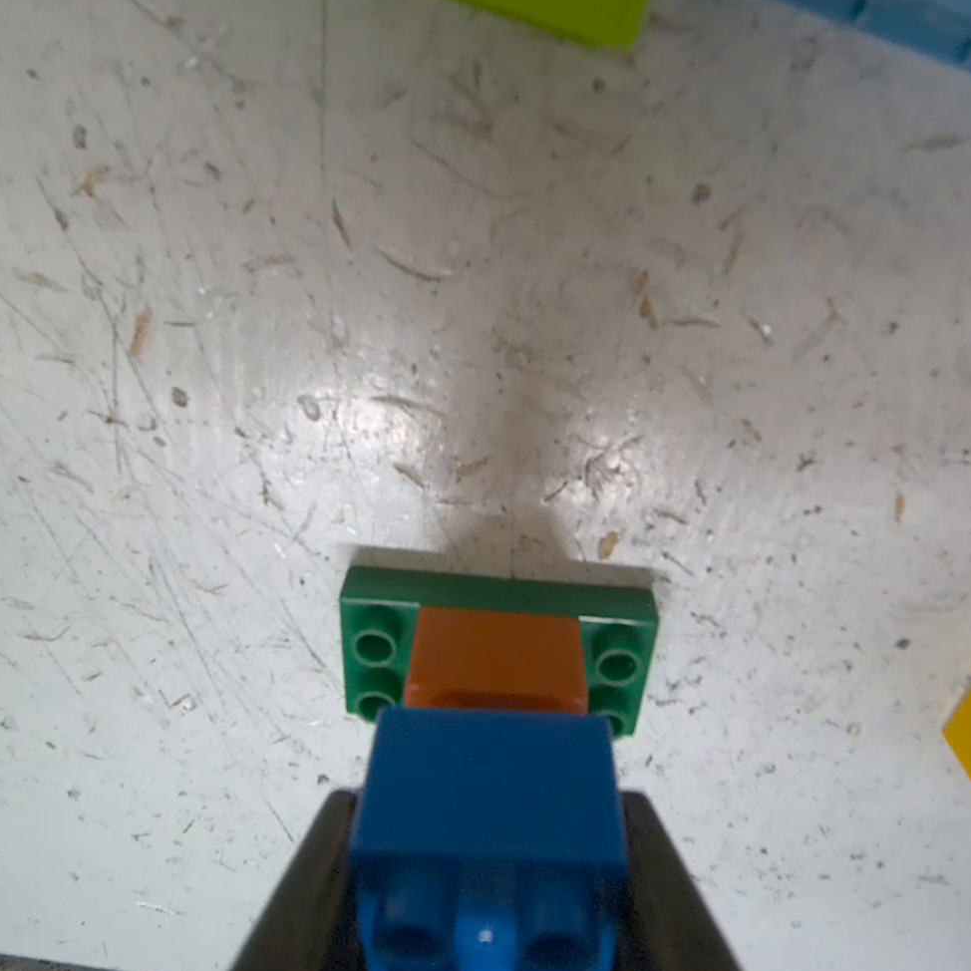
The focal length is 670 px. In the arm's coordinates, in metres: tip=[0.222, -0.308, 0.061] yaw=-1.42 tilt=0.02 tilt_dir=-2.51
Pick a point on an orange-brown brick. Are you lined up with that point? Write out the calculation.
Orange-brown brick: pixel (497, 672)
Going straight down, the gripper lands at: (487, 827)
Gap right in the image ≈ 0.002 m
Gap up in the image ≈ 0.003 m
Image right, in the arm's axes = (cos(yaw), sin(yaw)) = (cos(-1.42), sin(-1.42)) = (0.150, -0.989)
Image up, in the arm's axes = (-sin(yaw), cos(yaw)) = (0.989, 0.150)
Move = gap right * image right + gap up * image up = 0.002 * (0.150, -0.989) + 0.003 * (0.989, 0.150) = (0.003, -0.002) m
Goal = tip + move = (0.222, -0.308) + (0.003, -0.002) = (0.225, -0.310) m
Distance to move = sqrt(0.003^2 + (-0.002)^2) = 0.004 m
Lined up (within 0.02 m)? 0.004 < 0.02, so yes
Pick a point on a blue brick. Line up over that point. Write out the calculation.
Blue brick: pixel (490, 784)
Going straight down, the gripper lands at: (487, 827)
Gap right in the image ≈ 0.001 m
Gap up in the image ≈ 0.017 m
Image right, in the arm's axes = (cos(yaw), sin(yaw)) = (cos(-1.42), sin(-1.42)) = (0.150, -0.989)
Image up, in the arm's axes = (-sin(yaw), cos(yaw)) = (0.989, 0.150)
Move = gap right * image right + gap up * image up = 0.001 * (0.150, -0.989) + 0.017 * (0.989, 0.150) = (0.017, 0.002) m
Goal = tip + move = (0.222, -0.308) + (0.017, 0.002) = (0.239, -0.306) m
Distance to move = sqrt(0.017^2 + 0.002^2) = 0.017 m
Already lined up (within 0.02 m)? 0.017 < 0.02, so yes
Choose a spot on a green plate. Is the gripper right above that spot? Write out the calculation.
Green plate: pixel (372, 650)
Going straight down, the gripper lands at: (487, 827)
Gap right in the image ≈ -0.024 m
Gap up in the image ≈ -0.009 m (measured parallel to the ground, though from here the point appears above the landing spot)
Image right, in the arm's axes = (cos(yaw), sin(yaw)) = (cos(-1.42), sin(-1.42)) = (0.150, -0.989)
Image up, in the arm's axes = (-sin(yaw), cos(yaw)) = (0.989, 0.150)
Move = gap right * image right + gap up * image up = -0.024 * (0.150, -0.989) + (-0.009) * (0.989, 0.150) = (-0.013, 0.022) m
Goal = tip + move = (0.222, -0.308) + (-0.013, 0.022) = (0.209, -0.286) m
Distance to move = sqrt((-0.013)^2 + 0.022^2) = 0.026 m
Lined up (within 0.02 m)? 0.026 >= 0.02, so no
